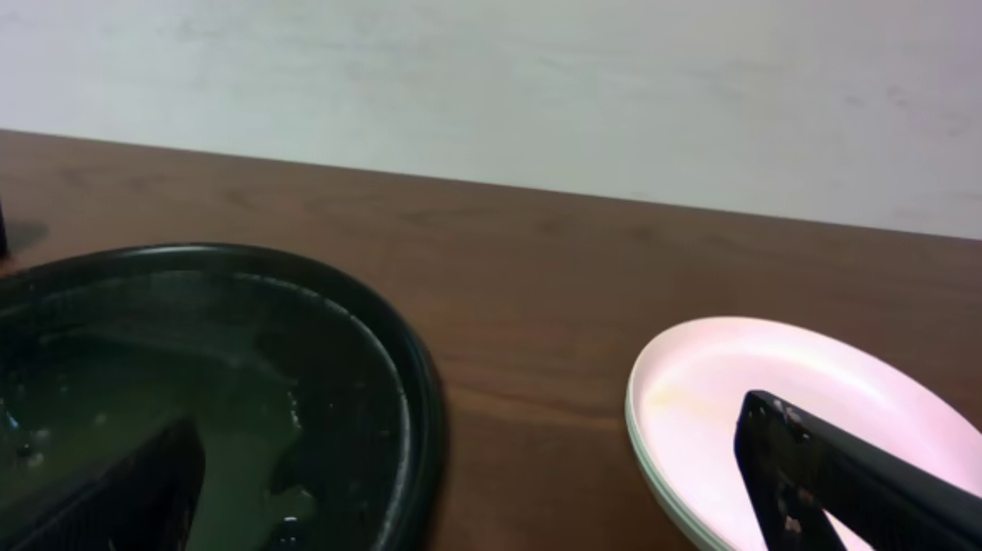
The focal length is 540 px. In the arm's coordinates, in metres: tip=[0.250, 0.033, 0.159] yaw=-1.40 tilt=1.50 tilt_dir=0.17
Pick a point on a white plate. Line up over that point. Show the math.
White plate: pixel (715, 358)
Spot straight below the gripper: below the image
Offset right in the image ~ 0.176 m
Offset up in the image ~ 0.208 m
Image right, in the arm's axes = (cos(yaw), sin(yaw)) = (cos(-1.40), sin(-1.40)) = (0.170, -0.985)
Image up, in the arm's axes = (-sin(yaw), cos(yaw)) = (0.985, 0.170)
Move = offset right * image right + offset up * image up = 0.176 * (0.170, -0.985) + 0.208 * (0.985, 0.170) = (0.235, -0.138) m
New position = tip + move = (0.250, 0.033) + (0.235, -0.138) = (0.485, -0.105) m
Length of the move = sqrt(0.235**2 + (-0.138)**2) = 0.273 m
Lined up already (within 0.02 m)? 0.273 >= 0.02, so no
